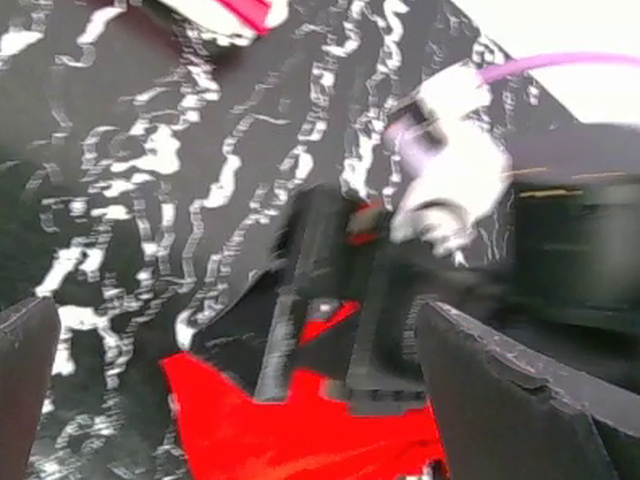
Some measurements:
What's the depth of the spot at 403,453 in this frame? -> That's 480 mm.
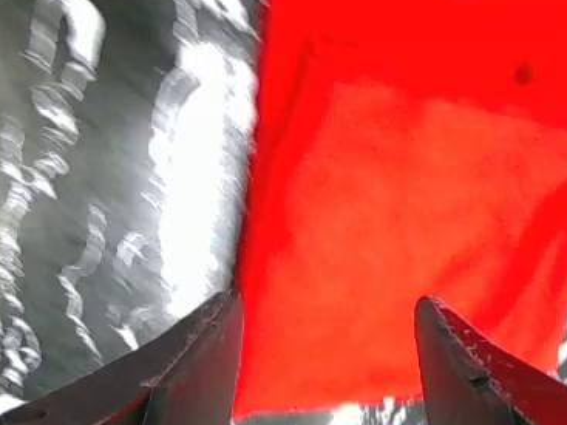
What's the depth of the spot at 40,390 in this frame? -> That's 305 mm.
